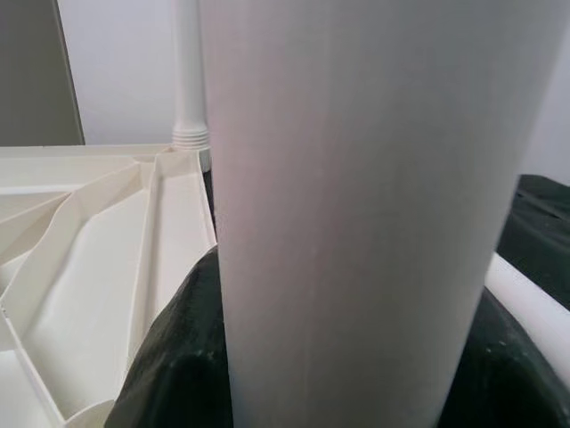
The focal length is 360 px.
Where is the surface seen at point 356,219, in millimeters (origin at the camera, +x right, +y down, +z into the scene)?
(10, 1, 53)

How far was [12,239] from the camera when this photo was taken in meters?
0.272

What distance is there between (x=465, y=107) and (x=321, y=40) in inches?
0.84

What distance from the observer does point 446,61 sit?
4.6 centimetres

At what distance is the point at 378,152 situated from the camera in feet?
0.162

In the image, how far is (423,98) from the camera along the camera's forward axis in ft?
0.155

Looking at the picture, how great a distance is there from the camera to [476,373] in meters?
0.058

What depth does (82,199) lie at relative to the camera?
342 mm

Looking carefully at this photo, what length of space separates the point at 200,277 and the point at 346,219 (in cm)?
3.2

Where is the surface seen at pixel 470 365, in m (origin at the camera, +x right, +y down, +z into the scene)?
(0.030, 0.025, 0.058)

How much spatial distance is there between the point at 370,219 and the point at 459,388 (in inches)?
1.30

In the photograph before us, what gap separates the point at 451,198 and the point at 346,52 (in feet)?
0.084

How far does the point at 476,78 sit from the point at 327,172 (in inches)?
0.90

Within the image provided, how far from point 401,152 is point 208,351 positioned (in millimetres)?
41

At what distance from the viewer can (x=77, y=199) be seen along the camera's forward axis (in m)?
0.336

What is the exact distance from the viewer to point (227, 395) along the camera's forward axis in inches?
2.30

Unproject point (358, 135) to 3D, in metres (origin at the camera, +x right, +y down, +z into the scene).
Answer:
(0.010, -0.010, 0.049)

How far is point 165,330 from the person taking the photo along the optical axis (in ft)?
0.195
